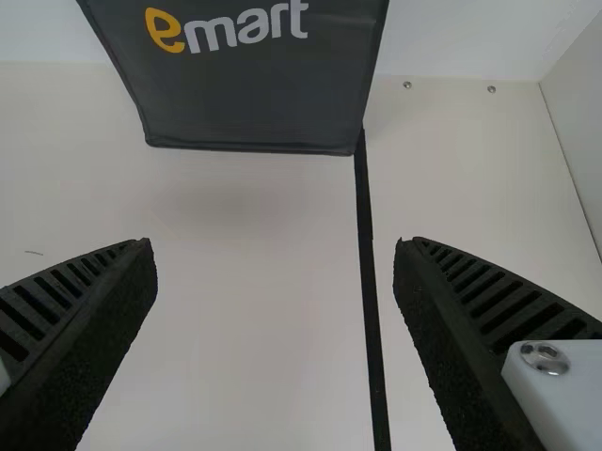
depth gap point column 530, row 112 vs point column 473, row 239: 11 cm
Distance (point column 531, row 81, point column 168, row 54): 58 cm
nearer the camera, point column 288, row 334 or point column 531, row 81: point column 288, row 334
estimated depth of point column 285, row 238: 47 cm
